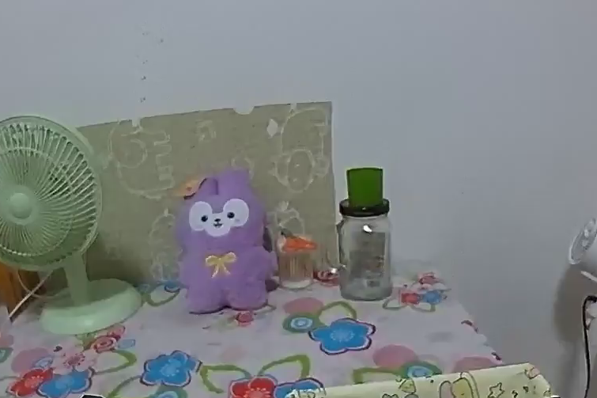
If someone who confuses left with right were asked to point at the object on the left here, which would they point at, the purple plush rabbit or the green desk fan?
the purple plush rabbit
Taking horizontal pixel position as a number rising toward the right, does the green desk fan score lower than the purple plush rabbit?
yes
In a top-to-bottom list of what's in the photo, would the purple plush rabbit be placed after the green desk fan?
yes
